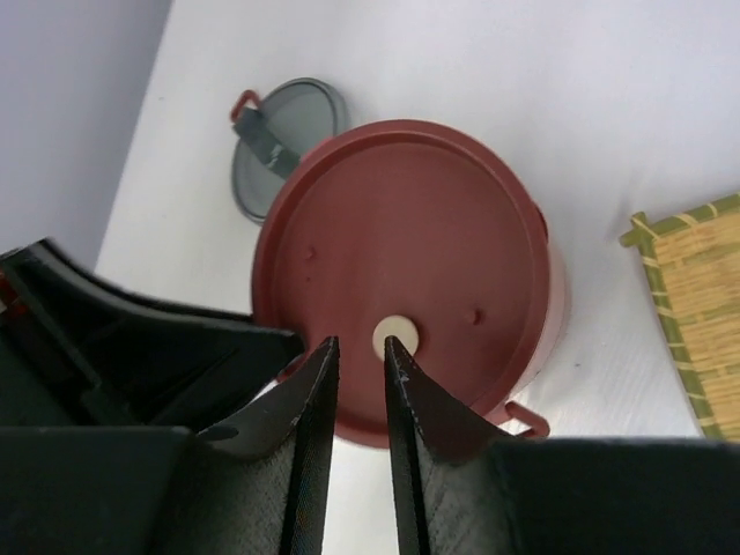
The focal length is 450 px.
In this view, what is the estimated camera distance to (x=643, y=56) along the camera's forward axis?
0.307 meters

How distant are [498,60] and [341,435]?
0.308m

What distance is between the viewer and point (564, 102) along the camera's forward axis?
32.9 cm

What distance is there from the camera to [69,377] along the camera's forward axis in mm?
154

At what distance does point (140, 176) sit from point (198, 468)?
1.974 feet

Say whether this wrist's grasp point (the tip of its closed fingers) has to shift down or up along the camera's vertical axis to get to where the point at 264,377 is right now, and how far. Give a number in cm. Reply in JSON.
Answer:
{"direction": "down", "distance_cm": 2.4}

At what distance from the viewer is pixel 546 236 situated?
175 millimetres

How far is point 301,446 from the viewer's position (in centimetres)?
6.7

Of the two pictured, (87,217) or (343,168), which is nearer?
(343,168)

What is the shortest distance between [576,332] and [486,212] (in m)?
0.169

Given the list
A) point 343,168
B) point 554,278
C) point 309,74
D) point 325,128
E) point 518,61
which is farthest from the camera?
point 309,74

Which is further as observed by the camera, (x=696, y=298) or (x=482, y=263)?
(x=696, y=298)

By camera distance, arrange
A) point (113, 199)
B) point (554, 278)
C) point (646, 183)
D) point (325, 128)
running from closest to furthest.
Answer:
point (554, 278), point (646, 183), point (325, 128), point (113, 199)

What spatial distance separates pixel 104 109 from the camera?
59.1 centimetres

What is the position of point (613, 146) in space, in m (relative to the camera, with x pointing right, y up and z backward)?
(0.169, 0.094, -0.311)

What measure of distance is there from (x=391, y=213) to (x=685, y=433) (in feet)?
0.769

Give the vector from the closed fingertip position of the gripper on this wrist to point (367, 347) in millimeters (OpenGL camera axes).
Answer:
(2, -10, -61)

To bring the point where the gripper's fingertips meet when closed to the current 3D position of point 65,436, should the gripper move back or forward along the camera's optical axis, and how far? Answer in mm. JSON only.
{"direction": "back", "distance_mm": 115}

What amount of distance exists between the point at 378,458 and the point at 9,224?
525 mm

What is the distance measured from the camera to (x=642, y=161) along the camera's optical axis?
0.990ft

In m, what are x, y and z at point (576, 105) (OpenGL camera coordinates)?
(0.149, 0.127, -0.325)

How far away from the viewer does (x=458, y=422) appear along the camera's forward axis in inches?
3.30

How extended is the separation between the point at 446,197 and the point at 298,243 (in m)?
0.080

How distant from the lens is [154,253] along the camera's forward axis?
528 millimetres

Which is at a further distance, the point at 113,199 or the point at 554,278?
the point at 113,199

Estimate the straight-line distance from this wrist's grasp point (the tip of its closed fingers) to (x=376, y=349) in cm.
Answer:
5.9

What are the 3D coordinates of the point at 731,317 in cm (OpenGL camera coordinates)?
(21.6, -2.2, -26.8)
